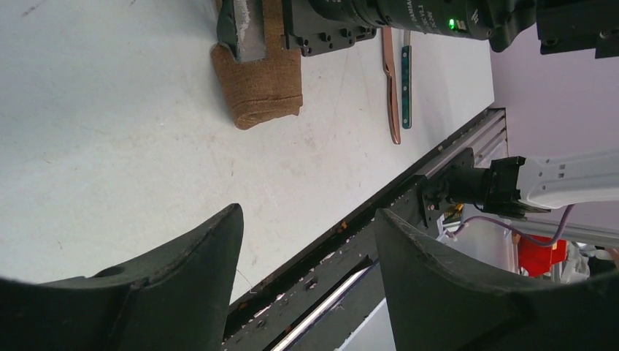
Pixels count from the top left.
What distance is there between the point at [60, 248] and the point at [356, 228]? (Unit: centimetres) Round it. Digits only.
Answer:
30
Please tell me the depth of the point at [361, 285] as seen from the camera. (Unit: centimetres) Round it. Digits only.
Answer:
41
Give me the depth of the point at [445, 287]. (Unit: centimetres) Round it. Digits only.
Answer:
7
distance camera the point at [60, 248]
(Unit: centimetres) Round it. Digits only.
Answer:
21
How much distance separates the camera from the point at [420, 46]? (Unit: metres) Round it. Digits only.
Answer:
0.48
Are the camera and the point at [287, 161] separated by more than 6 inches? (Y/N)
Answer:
Y.
